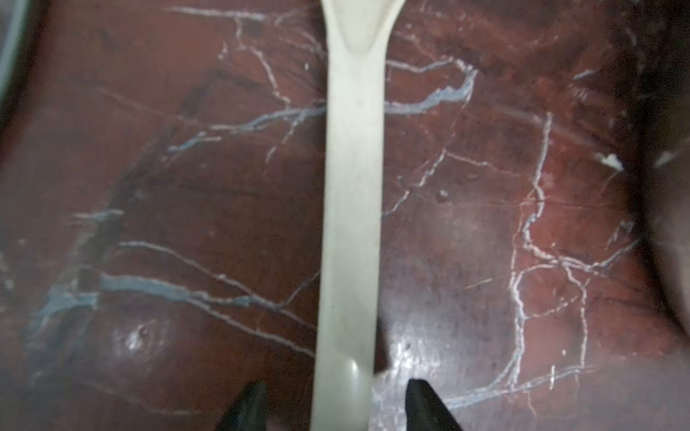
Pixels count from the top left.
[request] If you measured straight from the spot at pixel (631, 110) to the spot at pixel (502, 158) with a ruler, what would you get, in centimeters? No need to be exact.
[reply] About 5 centimeters.
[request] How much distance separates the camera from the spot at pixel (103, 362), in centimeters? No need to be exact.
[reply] About 9 centimeters.
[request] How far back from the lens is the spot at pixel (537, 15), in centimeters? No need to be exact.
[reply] About 10 centimeters.
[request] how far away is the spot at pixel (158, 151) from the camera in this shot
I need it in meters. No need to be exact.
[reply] About 0.08 meters.
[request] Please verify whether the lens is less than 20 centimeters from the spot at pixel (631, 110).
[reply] Yes.
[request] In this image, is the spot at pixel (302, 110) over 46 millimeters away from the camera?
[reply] Yes.
